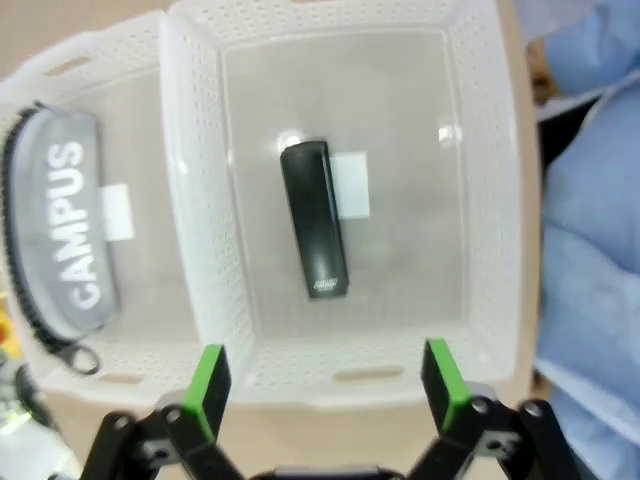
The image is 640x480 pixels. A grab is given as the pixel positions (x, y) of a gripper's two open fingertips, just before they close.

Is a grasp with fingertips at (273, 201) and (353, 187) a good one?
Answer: Yes

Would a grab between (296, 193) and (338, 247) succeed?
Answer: No

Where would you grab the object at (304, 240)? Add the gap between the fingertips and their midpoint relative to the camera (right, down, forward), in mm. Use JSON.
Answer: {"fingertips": [[283, 225], [351, 215]], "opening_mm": 51, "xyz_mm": [-2, -20, 269]}

